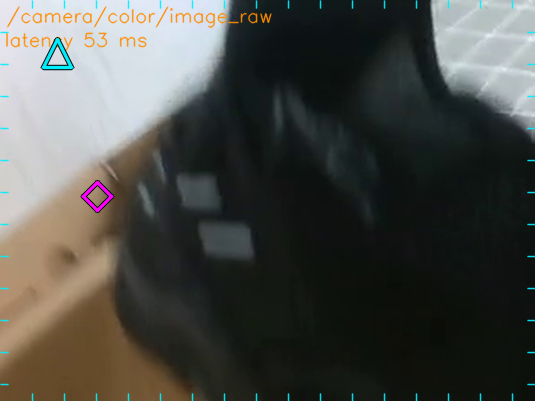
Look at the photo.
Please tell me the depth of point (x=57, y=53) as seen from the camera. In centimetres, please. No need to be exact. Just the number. 70
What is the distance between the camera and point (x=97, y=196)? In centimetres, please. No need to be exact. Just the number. 72
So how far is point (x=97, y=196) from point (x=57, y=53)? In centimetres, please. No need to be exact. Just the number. 10
